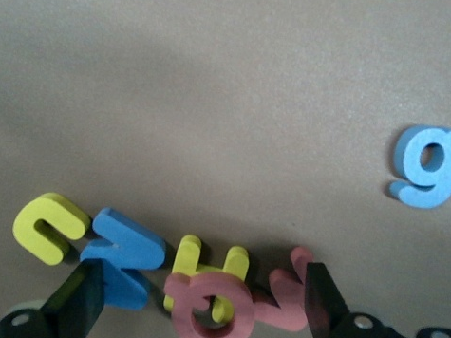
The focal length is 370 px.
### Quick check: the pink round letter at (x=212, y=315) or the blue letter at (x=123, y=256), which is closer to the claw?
the pink round letter

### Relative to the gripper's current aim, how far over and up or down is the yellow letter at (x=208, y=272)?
0.2 cm right, then 1.3 cm up

